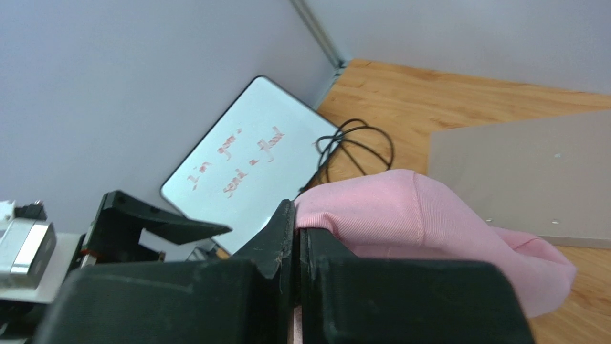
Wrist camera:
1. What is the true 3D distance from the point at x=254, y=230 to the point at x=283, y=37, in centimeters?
Around 53.1 centimeters, point to point.
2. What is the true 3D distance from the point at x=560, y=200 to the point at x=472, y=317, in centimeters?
Around 60.4 centimeters, point to point.
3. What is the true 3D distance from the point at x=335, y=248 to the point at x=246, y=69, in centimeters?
Around 81.1 centimeters, point to point.
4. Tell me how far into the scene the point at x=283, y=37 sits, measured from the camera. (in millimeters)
Roughly 858 millimeters from the viewpoint.
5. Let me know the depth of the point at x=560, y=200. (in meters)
Somewhere near 0.485 meters.
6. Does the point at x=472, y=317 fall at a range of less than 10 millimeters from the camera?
no
